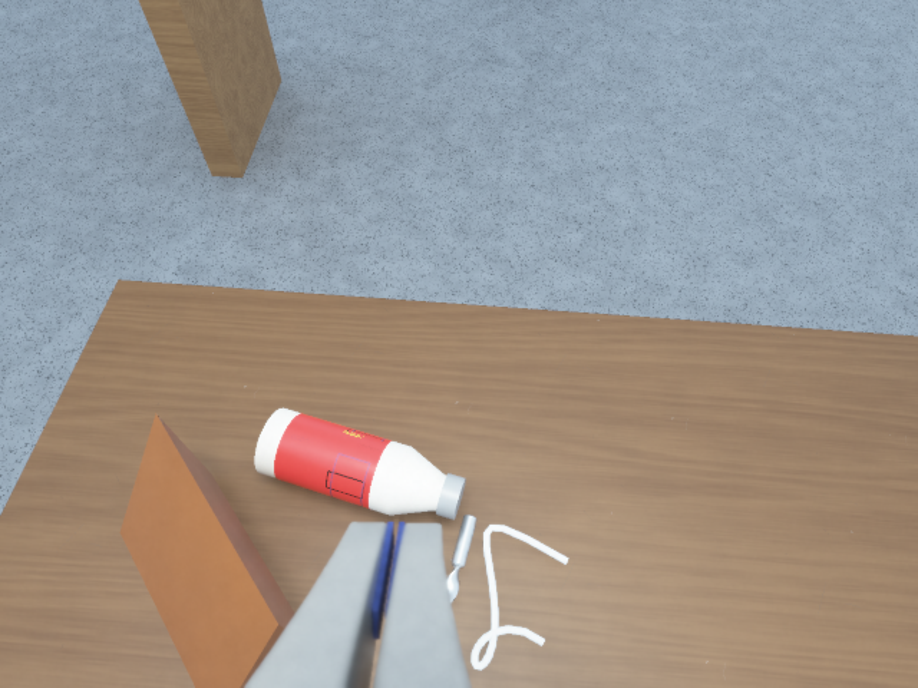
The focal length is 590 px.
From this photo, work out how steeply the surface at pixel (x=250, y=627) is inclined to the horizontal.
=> 56°.
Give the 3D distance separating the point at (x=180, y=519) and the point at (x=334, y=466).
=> 4 in.
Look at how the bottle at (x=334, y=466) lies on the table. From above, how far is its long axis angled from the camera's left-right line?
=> 17°.
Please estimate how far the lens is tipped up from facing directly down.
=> 33°.
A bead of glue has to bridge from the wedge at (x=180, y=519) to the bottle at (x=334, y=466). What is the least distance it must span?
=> 1 in.
